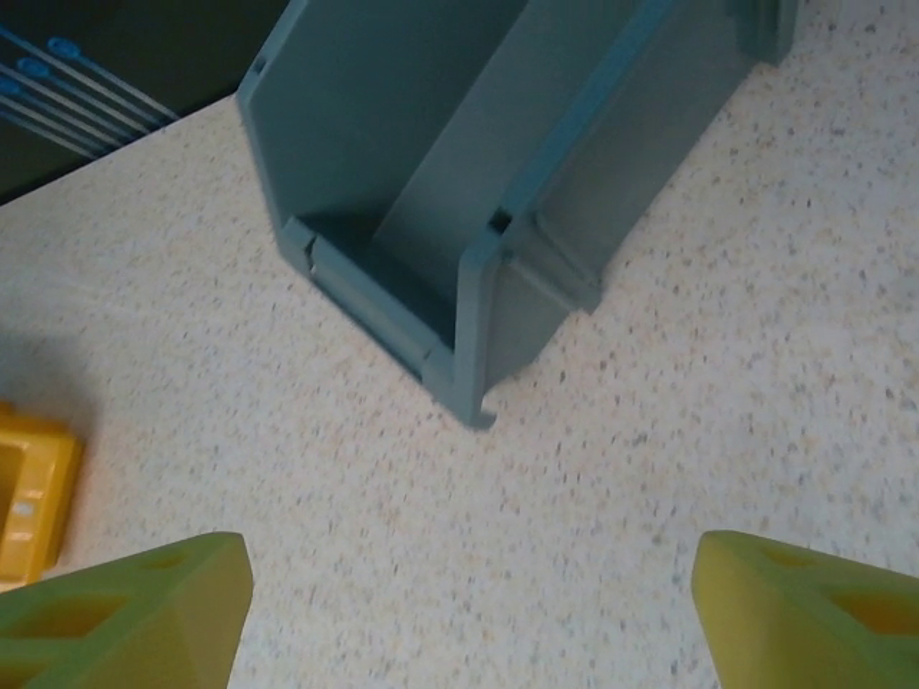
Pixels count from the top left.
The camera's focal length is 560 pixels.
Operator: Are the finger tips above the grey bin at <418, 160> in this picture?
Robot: Nope.
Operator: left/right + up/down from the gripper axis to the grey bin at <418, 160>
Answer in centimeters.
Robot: The gripper should go 2.7 centimeters left and 2.8 centimeters up.
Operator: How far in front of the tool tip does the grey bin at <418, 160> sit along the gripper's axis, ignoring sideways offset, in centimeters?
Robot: Still 27.0 centimeters.
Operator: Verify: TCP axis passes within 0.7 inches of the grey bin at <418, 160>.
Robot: nope
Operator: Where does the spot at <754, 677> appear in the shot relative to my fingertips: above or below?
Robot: In the shot, the spot at <754, 677> is below the fingertips.
